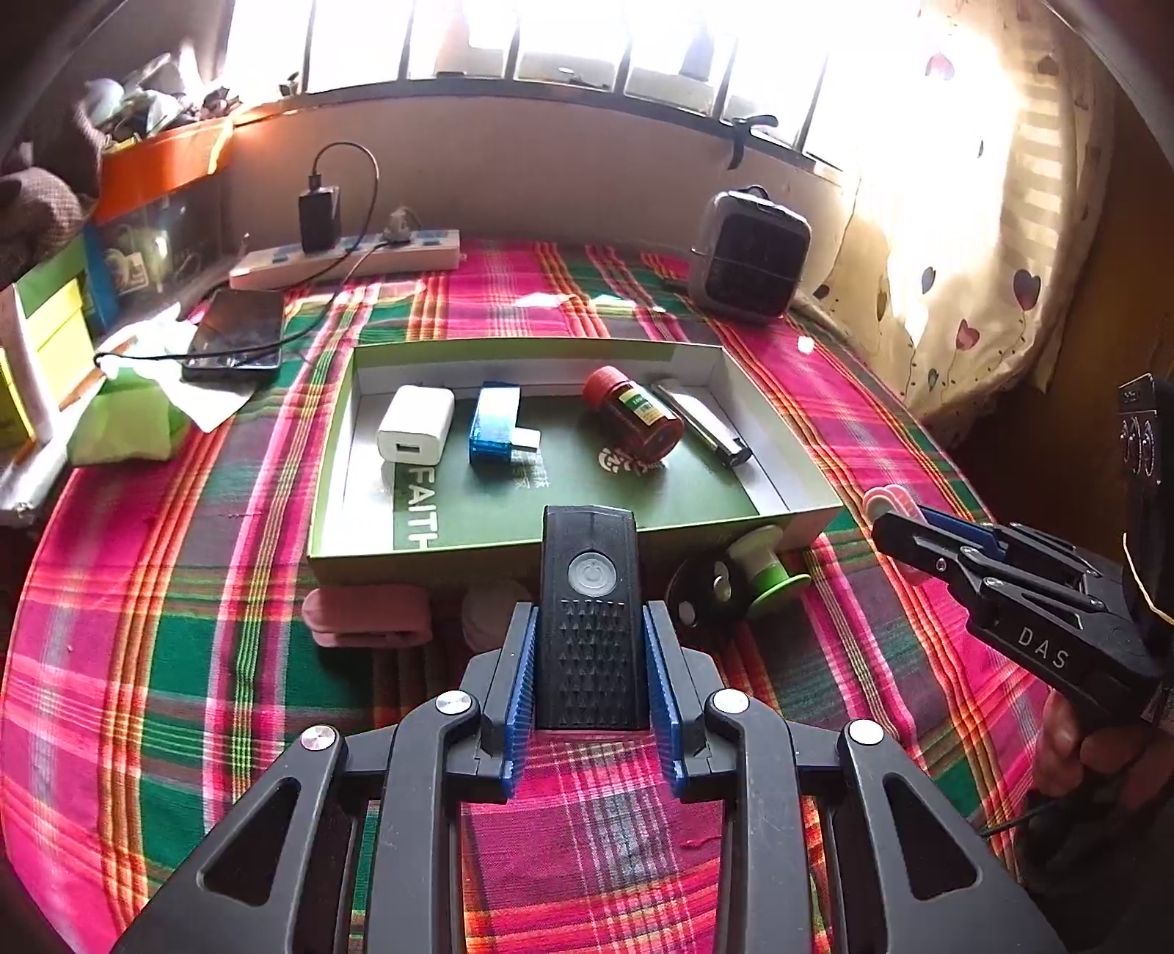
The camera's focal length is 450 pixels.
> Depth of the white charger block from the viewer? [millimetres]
204
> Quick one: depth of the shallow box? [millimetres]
196
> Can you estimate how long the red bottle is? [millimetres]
61
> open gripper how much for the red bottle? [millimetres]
28
